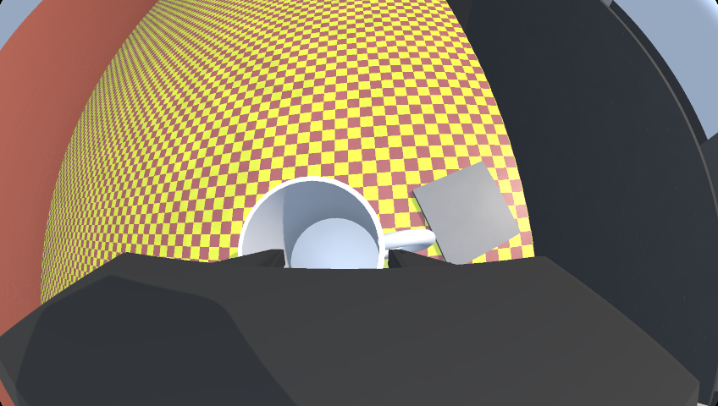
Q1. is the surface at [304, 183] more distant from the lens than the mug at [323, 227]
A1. no

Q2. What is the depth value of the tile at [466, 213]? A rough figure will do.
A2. 22 centimetres

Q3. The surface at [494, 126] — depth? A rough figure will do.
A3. 25 centimetres

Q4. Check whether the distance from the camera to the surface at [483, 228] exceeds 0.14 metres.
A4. yes

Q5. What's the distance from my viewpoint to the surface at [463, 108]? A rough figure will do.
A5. 26 centimetres

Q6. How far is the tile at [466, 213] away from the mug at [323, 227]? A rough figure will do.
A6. 13 centimetres

